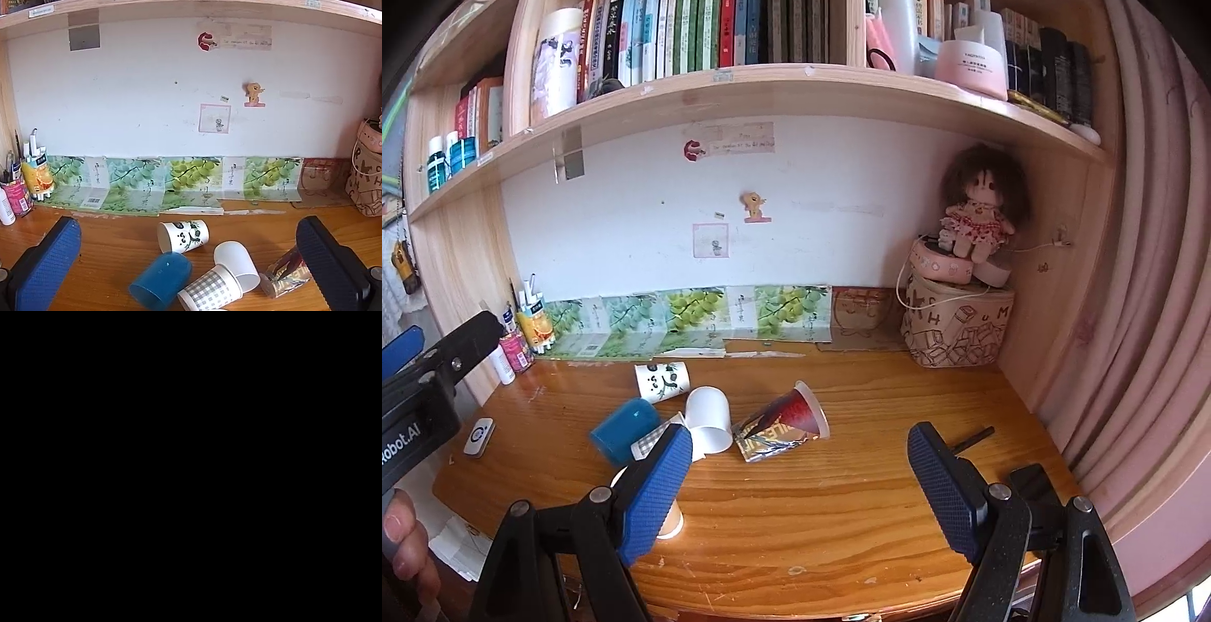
Any idea how far the spot at pixel x=276, y=188 is from the tipped cups seen at x=160, y=281? In cm, please. Roughly is fine. Answer in a sentence. Answer: The estimated distance from the tipped cups seen at x=160, y=281 to the spot at pixel x=276, y=188 is 44 centimeters.
Which is further into the scene, the spot at pixel x=335, y=108 or the spot at pixel x=170, y=233? Answer in a sentence. Answer: Between the spot at pixel x=170, y=233 and the spot at pixel x=335, y=108, the one that lies farther from the camera is the spot at pixel x=335, y=108.
Which one's nearer, the spot at pixel x=256, y=86 or the tipped cups seen at x=160, y=281? Answer in a sentence. Answer: Measured from the camera, the closer of the spot at pixel x=256, y=86 and the tipped cups seen at x=160, y=281 is the tipped cups seen at x=160, y=281.
I'd like to know the distance between the spot at pixel x=105, y=193 and the spot at pixel x=356, y=189. In cm, please. Roughly is fine. Answer in a sentence. Answer: Taking depth into account, the spot at pixel x=105, y=193 and the spot at pixel x=356, y=189 are 69 centimeters apart.
Distance of the spot at pixel x=356, y=189 from the lens? In cm, please. Roughly is fine. Answer in a sentence. Answer: In camera coordinates, the spot at pixel x=356, y=189 has a depth of 61 centimeters.
